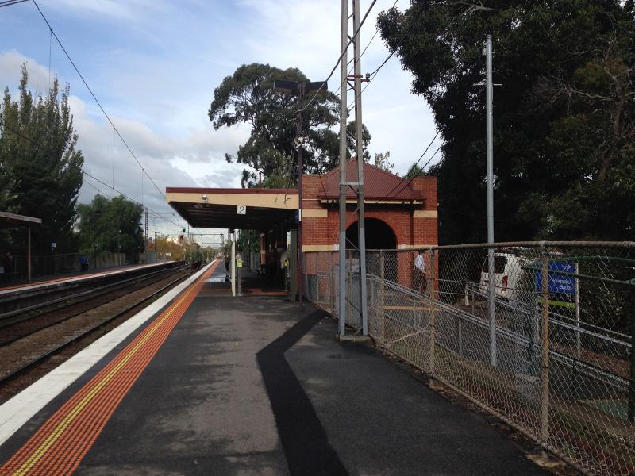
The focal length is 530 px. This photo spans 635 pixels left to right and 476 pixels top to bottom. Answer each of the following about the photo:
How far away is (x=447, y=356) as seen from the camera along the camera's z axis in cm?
762

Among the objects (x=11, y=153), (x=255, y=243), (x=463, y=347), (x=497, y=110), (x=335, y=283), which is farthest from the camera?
(x=255, y=243)

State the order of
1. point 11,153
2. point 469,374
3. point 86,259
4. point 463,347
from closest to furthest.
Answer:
1. point 469,374
2. point 463,347
3. point 11,153
4. point 86,259

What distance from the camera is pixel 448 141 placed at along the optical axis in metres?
23.5

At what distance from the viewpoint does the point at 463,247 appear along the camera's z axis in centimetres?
584

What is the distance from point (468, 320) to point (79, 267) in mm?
47615

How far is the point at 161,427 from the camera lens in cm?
514

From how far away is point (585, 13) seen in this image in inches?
625

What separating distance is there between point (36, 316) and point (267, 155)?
33.4 m

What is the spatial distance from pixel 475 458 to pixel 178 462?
2.43 m

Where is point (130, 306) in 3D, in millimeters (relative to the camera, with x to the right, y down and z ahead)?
(-6383, 2344, 18000)

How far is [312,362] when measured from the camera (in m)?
8.02

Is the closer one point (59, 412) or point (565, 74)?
point (59, 412)

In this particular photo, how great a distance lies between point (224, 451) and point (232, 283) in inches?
599

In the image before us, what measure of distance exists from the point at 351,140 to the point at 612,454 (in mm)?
33233

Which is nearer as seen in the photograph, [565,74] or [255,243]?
[565,74]

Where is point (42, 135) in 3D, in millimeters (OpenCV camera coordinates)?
(-23135, -8646, 44344)

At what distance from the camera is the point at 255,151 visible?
48.8 meters

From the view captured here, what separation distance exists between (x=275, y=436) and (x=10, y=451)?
227 centimetres

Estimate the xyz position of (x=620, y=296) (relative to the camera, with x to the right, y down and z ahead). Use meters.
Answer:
(5.50, 1.06, 9.58)

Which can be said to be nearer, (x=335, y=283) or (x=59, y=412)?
(x=59, y=412)

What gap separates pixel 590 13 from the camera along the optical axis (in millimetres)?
15969

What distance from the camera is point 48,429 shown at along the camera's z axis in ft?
16.6
